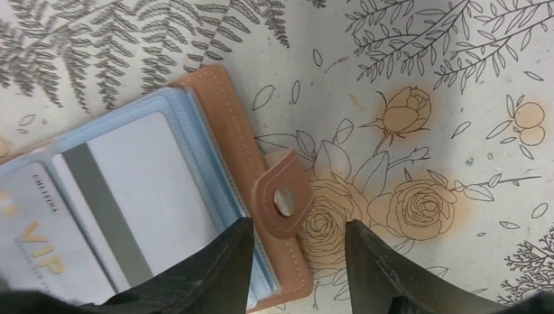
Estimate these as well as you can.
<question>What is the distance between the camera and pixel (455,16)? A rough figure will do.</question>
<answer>0.14 m, roughly.</answer>
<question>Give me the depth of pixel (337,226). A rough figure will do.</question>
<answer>Pixel (337,226) sits about 0.16 m away.</answer>
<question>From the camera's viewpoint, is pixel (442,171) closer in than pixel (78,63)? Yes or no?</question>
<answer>Yes</answer>
